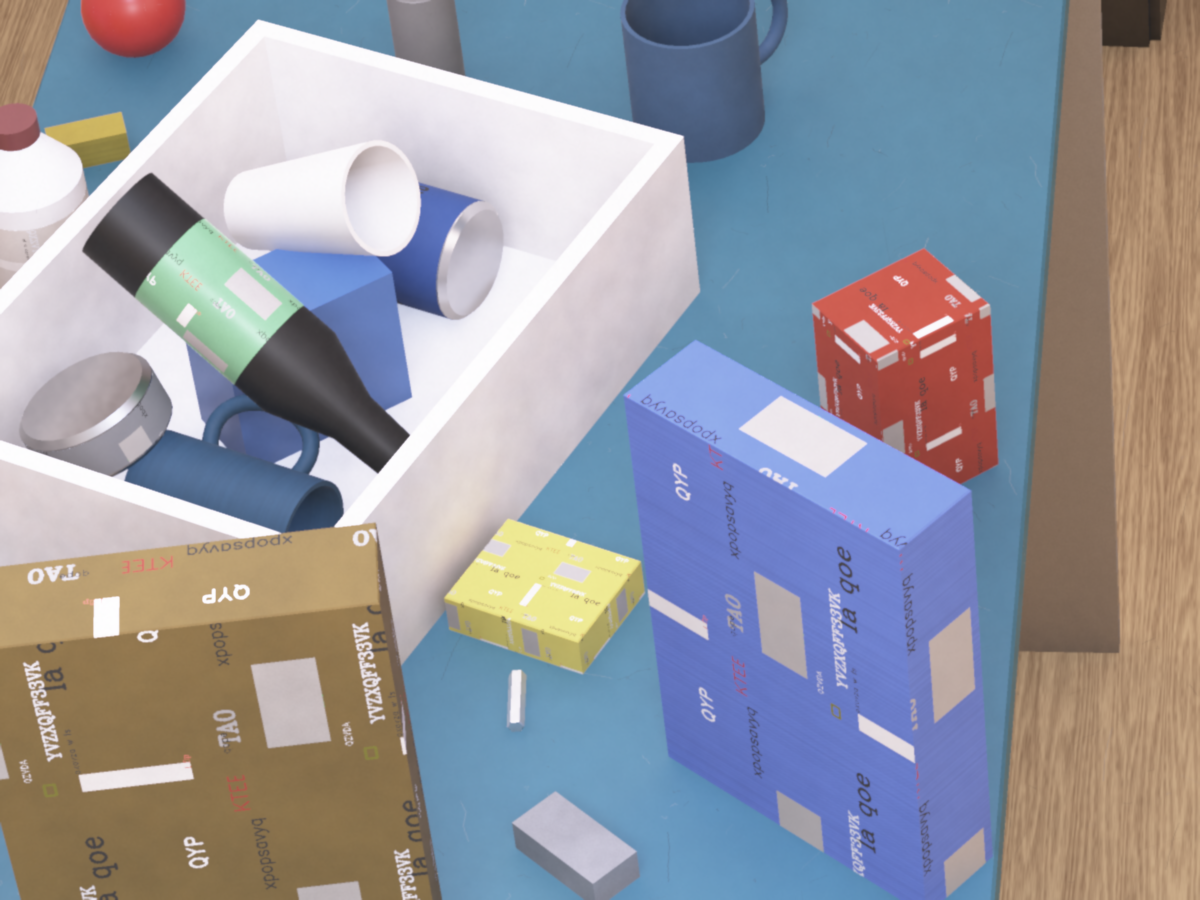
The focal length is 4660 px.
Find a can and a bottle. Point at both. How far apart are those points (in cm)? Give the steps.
Can: pixel (98, 413), depth ≈ 264.0 cm
Bottle: pixel (239, 319), depth ≈ 261.0 cm
Offset in the image plane ≈ 9.8 cm
Depth offset = 264.0 - 261.0 = 3.0 cm
Distance = √(offset in the image plane² + depth offset²) = √(9.8² + 3.0²) = 10.2 cm
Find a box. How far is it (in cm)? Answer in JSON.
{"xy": [814, 622], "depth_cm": 234.9}
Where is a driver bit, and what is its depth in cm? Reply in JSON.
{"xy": [516, 701], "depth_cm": 256.7}
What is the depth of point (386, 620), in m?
2.266
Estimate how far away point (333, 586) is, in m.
2.241
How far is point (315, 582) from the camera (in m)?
2.245
